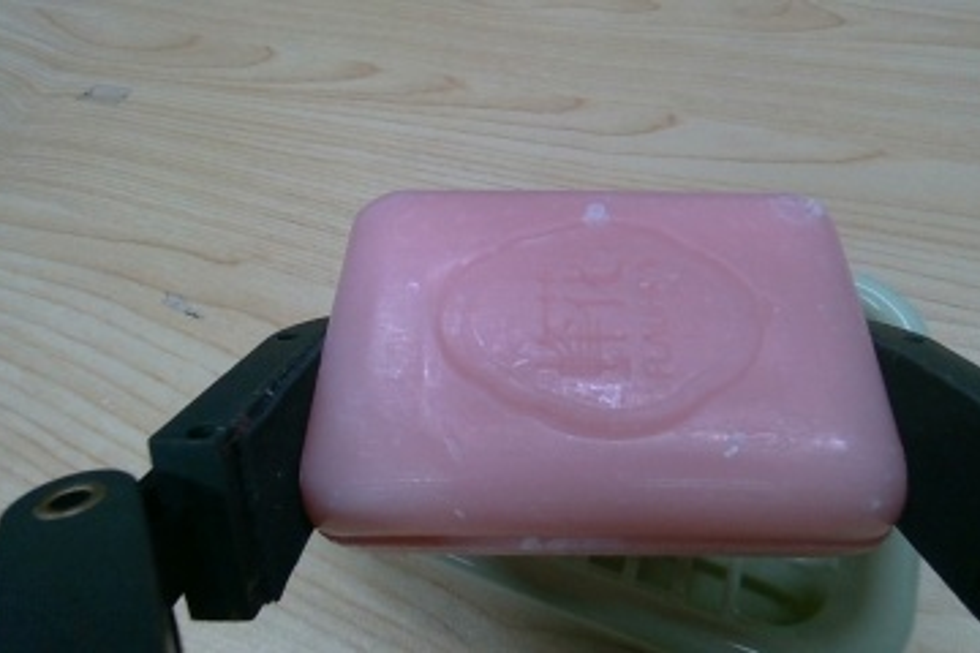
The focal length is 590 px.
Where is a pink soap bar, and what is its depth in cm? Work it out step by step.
Position in the image: (600, 382)
Edges: (322, 372), (877, 372)
Apparent size = 877 - 322 = 555 px
Physical size: about 7.4 cm
Distance = focal length * physical size / apparent size = 590 * 7.4 / 555 = 7.9 cm
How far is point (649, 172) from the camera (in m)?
0.189
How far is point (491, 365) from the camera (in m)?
0.077
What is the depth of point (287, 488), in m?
0.073
